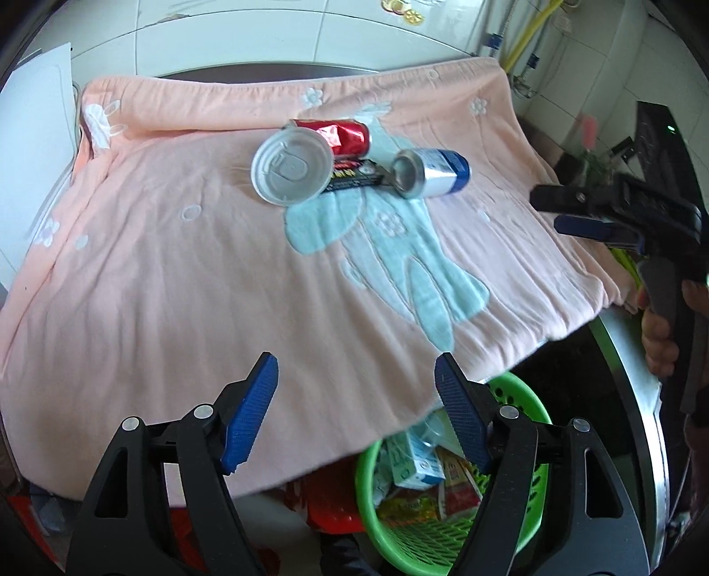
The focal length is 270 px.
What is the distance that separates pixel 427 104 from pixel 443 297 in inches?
16.97

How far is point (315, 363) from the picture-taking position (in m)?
0.188

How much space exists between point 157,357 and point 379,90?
0.519m

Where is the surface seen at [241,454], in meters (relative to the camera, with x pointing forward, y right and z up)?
(0.068, -0.036, -0.052)

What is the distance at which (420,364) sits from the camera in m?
0.198

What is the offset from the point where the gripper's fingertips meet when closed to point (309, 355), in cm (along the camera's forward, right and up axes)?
(6.0, -3.4, -1.5)

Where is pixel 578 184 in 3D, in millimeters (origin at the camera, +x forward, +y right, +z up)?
(563, 649, 300)

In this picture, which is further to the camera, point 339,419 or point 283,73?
point 283,73

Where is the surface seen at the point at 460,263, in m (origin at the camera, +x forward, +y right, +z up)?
(0.293, 0.117, 0.026)

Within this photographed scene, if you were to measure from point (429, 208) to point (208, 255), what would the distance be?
0.271 m

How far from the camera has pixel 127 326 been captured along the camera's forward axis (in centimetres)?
16.2

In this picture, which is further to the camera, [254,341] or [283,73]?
[283,73]

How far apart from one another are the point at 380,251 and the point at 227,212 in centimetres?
16.6

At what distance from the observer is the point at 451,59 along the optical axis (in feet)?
1.379

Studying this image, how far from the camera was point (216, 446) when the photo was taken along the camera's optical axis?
0.061m

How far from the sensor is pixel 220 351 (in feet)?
0.580

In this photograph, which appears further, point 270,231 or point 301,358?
point 270,231

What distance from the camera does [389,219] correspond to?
1.025 ft

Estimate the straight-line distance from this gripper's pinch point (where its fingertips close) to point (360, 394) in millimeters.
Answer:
61

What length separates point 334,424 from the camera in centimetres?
15.9

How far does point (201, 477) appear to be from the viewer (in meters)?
0.045

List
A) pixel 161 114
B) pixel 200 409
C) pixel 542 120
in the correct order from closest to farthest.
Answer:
pixel 200 409 → pixel 161 114 → pixel 542 120

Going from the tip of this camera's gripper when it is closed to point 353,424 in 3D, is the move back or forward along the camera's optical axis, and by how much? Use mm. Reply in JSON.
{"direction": "forward", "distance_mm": 31}

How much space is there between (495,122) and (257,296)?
0.599 m

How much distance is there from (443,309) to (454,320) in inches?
0.58

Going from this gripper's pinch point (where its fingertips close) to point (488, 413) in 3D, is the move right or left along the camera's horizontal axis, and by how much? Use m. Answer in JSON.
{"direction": "right", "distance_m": 0.041}

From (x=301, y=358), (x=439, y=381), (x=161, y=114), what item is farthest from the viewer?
(x=161, y=114)
